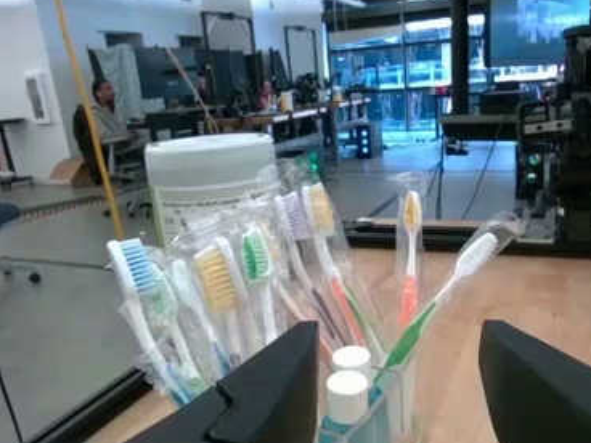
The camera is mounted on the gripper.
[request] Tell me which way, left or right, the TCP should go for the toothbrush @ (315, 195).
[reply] Left.
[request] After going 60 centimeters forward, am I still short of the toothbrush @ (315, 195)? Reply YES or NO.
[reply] NO.
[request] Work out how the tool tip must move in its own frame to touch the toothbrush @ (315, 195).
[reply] Left: 3.4 centimeters / down: 3.0 centimeters / forward: 24.1 centimeters.
